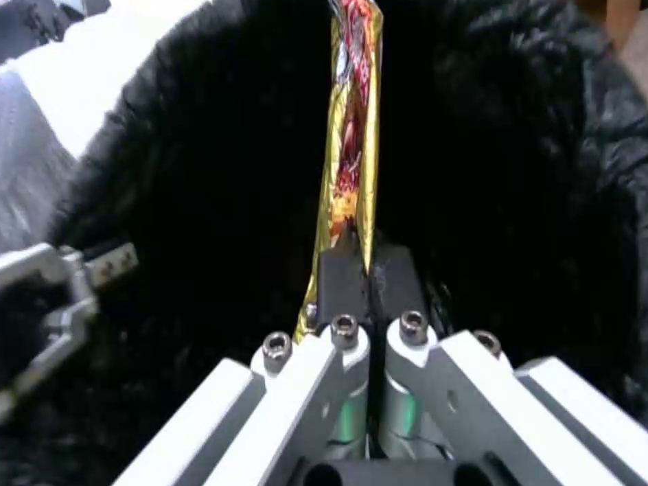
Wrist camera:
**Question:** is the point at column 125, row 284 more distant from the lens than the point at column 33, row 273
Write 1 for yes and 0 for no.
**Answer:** 1

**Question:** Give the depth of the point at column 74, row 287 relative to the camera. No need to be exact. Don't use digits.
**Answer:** Six inches.

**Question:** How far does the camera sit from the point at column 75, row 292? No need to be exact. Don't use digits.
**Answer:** Six inches.

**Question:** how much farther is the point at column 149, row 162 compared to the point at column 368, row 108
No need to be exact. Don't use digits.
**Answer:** Three inches.

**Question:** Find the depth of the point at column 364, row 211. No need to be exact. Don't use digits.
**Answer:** Five inches.

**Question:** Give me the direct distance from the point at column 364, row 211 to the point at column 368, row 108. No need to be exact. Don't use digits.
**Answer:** One inch.

